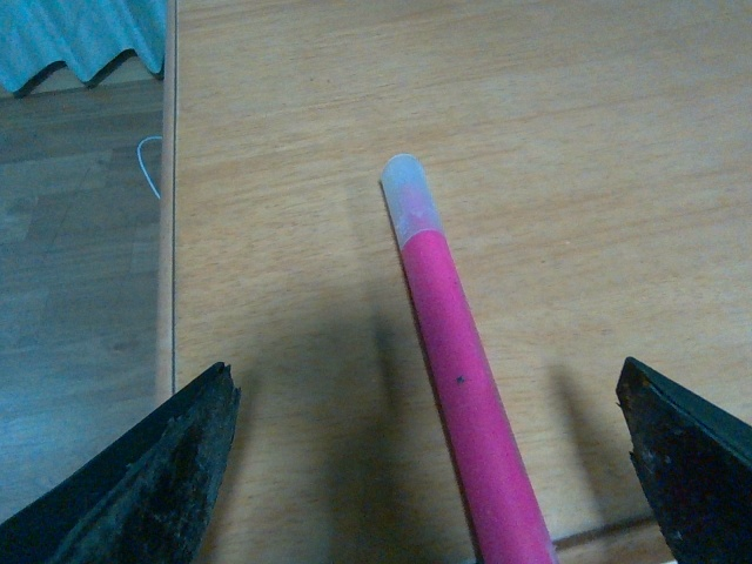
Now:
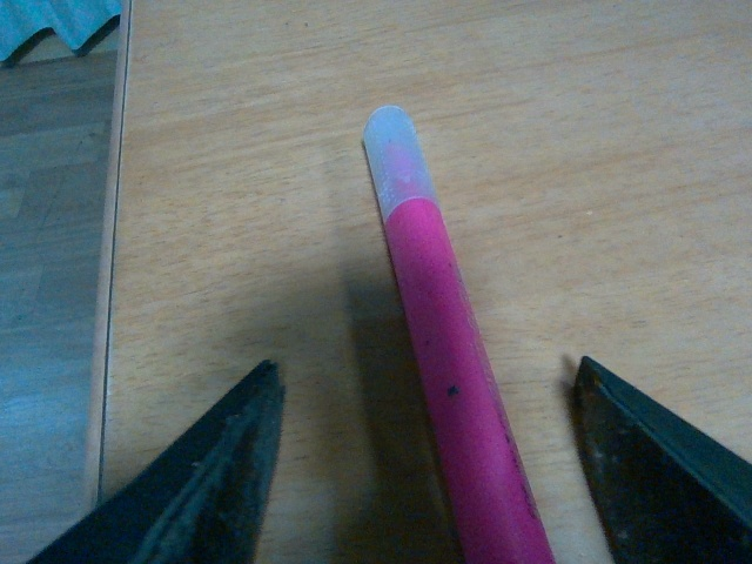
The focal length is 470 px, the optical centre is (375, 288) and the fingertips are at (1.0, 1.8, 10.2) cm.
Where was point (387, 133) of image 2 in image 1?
[402, 176]
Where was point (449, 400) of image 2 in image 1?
[456, 387]
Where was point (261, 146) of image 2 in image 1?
[294, 184]
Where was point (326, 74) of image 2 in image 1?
[346, 124]
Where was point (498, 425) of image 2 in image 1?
[497, 408]
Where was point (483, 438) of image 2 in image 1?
[486, 416]
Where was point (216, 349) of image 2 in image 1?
[264, 351]
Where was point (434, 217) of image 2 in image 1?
[442, 246]
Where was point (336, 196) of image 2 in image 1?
[359, 227]
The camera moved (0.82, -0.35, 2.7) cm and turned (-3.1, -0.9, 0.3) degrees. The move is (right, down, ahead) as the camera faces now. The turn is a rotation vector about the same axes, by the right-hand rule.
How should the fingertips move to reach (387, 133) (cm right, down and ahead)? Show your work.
In image 1: (402, 176)
Lens distortion: small
Without the rotation = (402, 176) rotated by (3.1, 0.9, -0.3) degrees = (409, 148)
Parallax in x = 409 − 387 = 22 px
Pixels from centre = 409 − 375 = 34 px
Depth = (focal length × move right − pixels from centre × move ahead) / parallax = (470 × 0.82 − 34 × 2.7) / 22 = (385.4 − 91.8) / 22 = 293.6 / 22 = 13.3 cm
Right of the camera = (x − centre x) × depth / focal length = (387 − 375) × 13.3 / 470 = 0.3 cm
Down from the camera = (y − centre y) × depth / focal length = (133 − 288) × 13.3 / 470 = -4.4 cm
From the fingertips = (right, down, depth) − fingertips = (0.3, -4.4, 13.3) − (1.0, 1.8, 10.2) = (-0.7, -6.2, 3.1) cm
Between the fingers? no
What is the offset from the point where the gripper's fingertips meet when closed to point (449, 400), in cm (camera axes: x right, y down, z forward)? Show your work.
In image 1: (456, 387)
Lens distortion: small
Without the rotation = (456, 387) rotated by (3.1, 0.9, -0.3) degrees = (463, 361)
Parallax in y = 361 − 400 = -39 px
Pixels from centre = 361 − 288 = 73 px
Depth = (focal length × move down − pixels from centre × move ahead) / parallax = (470 × (-0.35) − 73 × 2.7) / (-39) = (-164.5 − 197.1) / (-39) = -361.6 / (-39) = 9.3 cm
Right of the camera = (x − centre x) × depth / focal length = (449 − 375) × 9.3 / 470 = 1.5 cm
Down from the camera = (y − centre y) × depth / focal length = (400 − 288) × 9.3 / 470 = 2.2 cm
From the fingertips = (right, down, depth) − fingertips = (1.5, 2.2, 9.3) − (1.0, 1.8, 10.2) = (0.5, 0.4, -0.9) cm
Between the fingers? yes
